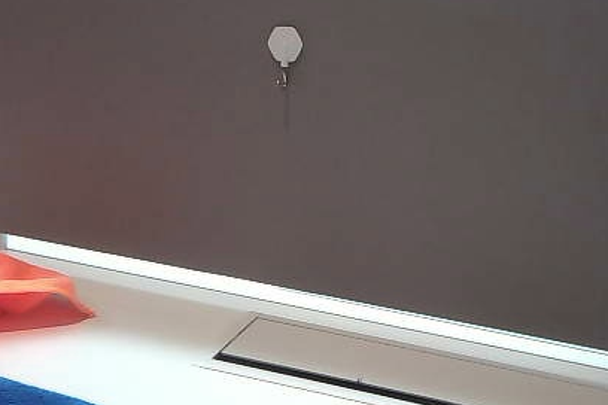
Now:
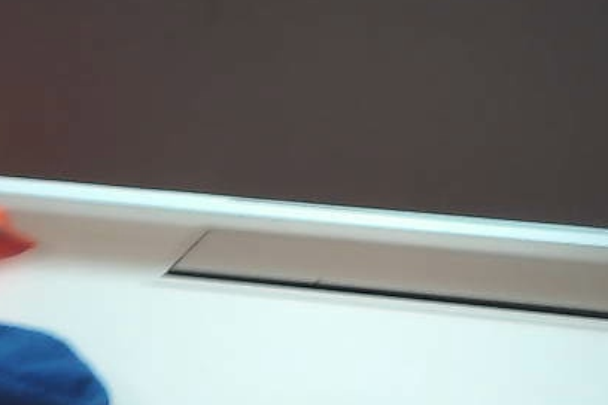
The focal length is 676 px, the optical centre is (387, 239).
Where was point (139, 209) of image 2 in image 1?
[193, 290]
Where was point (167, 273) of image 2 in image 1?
[215, 357]
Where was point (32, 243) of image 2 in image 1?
[91, 313]
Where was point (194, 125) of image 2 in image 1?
[257, 217]
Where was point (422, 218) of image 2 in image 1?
[464, 327]
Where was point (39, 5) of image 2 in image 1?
[133, 96]
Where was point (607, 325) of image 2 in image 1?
out of view
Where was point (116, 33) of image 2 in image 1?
[199, 128]
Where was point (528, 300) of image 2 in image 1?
out of view
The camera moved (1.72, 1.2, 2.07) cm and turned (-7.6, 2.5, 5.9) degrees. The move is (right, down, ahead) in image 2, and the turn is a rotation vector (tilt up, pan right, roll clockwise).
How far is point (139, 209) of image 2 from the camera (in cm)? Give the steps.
Match in image 1: (193, 290)
Lens distortion: small
Corrected for the turn = (193, 290) rotated by (7.6, -2.5, -5.9) degrees = (163, 222)
Parallax in x = 163 − 139 = 24 px
Pixels from centre = 163 − 387 = -224 px
Depth = (focal length × move right − pixels from centre × move ahead) / parallax = (676 × 1.72 − (-224) × 2.07) / 24 = (1162.72 − (-463.68)) / 24 = 1626.4 / 24 = 67.8 cm
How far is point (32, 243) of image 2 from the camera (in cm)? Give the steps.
Match in image 1: (91, 313)
Lens distortion: small
Corrected for the turn = (91, 313) rotated by (7.6, -2.5, -5.9) degrees = (63, 256)
Parallax in x = 63 − 32 = 31 px
Pixels from centre = 63 − 387 = -324 px
Depth = (focal length × move right − pixels from centre × move ahead) / parallax = (676 × 1.72 − (-324) × 2.07) / 31 = (1162.72 − (-670.68)) / 31 = 1833.4 / 31 = 59.1 cm
